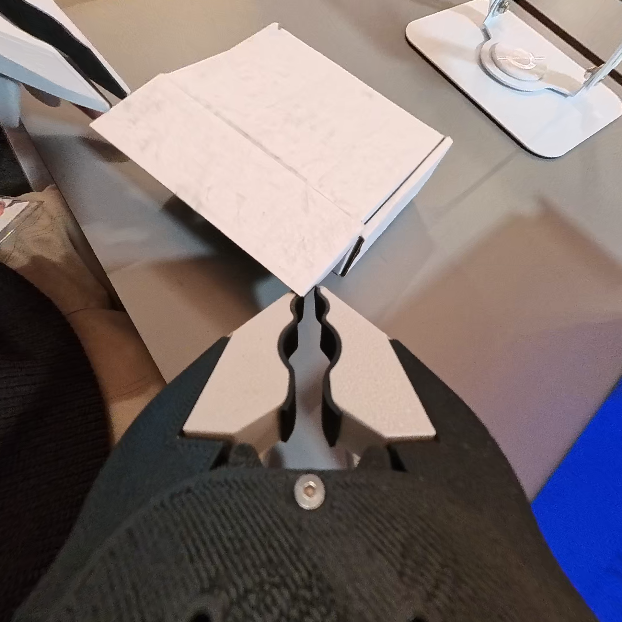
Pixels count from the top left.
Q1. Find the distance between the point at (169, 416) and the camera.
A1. It's 6.8 centimetres away.

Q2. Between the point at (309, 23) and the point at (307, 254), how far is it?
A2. The distance is about 32.7 centimetres.

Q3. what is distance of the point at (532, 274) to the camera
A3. Looks like 21.4 centimetres.

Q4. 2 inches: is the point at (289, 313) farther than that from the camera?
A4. Yes.

